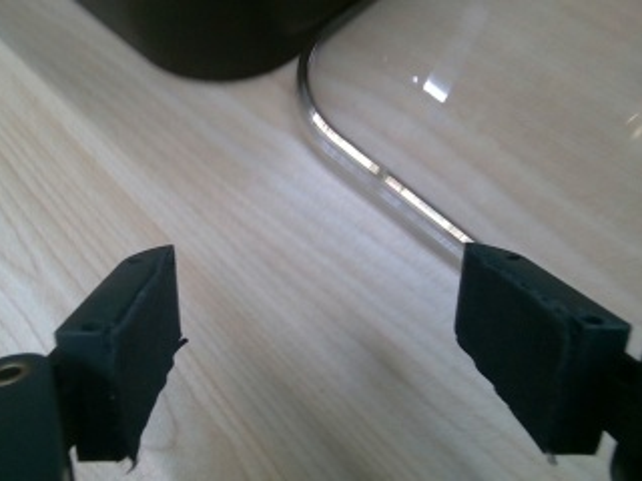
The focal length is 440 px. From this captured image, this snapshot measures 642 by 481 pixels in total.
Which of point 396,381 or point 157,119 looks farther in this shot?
point 157,119

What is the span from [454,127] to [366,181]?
0.04 meters

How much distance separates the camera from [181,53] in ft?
0.49

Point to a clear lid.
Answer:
(502, 111)

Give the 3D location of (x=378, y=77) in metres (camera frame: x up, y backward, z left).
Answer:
(0.063, -0.171, -0.022)

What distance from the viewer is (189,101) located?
0.523 ft

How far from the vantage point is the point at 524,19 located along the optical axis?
0.19 meters

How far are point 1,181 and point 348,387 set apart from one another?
134 mm

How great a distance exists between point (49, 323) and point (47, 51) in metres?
0.11

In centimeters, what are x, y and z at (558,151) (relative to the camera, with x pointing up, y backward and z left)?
(3.2, -16.4, -8.5)

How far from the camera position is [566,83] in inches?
6.96

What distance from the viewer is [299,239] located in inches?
5.59

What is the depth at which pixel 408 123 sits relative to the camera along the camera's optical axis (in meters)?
0.16

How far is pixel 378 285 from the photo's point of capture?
0.14m

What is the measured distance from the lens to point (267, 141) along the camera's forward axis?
0.509 feet

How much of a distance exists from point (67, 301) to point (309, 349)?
76 millimetres

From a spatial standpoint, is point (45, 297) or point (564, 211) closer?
point (45, 297)
